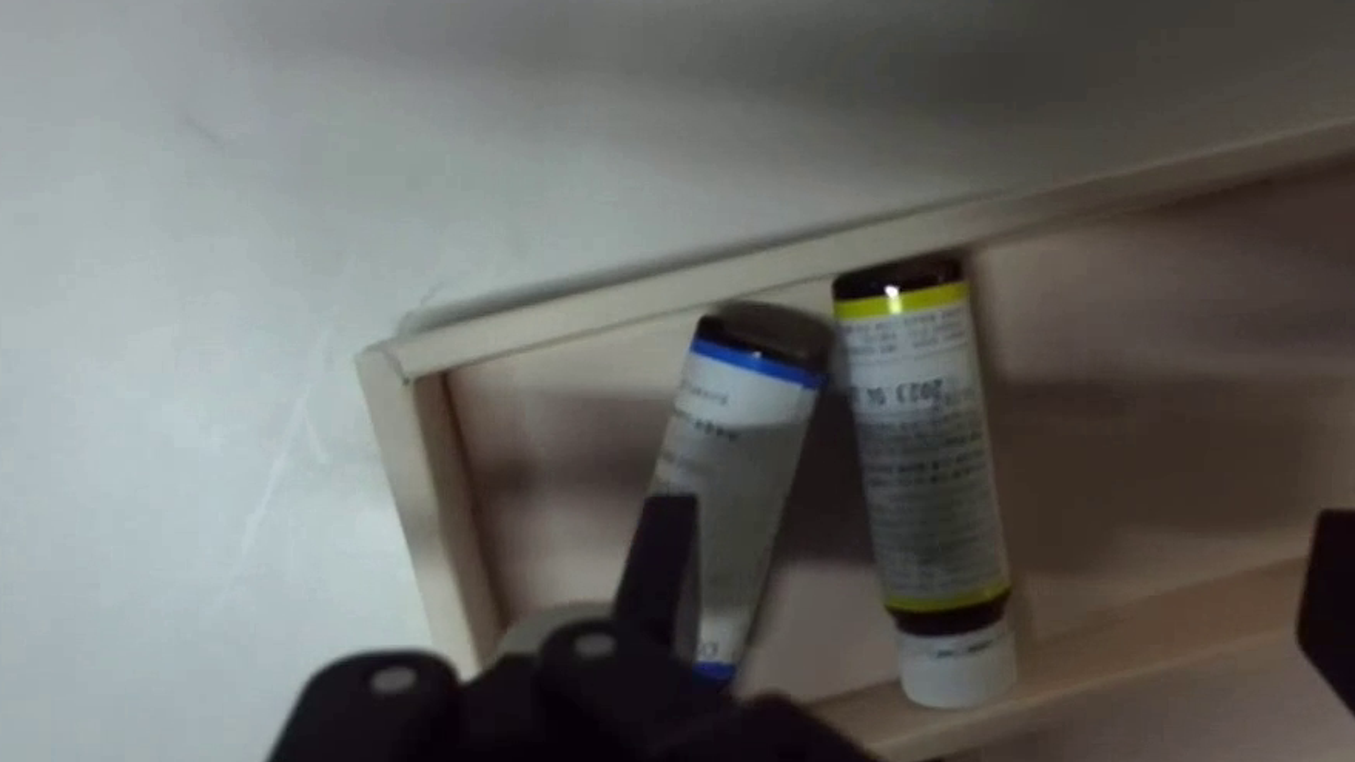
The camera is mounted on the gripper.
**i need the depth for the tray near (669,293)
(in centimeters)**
19.3 centimeters

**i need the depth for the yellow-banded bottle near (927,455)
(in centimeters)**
19.2 centimeters

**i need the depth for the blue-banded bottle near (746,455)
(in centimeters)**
18.8 centimeters

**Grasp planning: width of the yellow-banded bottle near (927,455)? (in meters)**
0.023 meters

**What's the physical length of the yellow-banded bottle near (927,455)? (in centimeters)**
8.0 centimeters

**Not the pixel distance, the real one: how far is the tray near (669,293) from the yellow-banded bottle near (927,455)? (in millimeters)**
52 millimeters

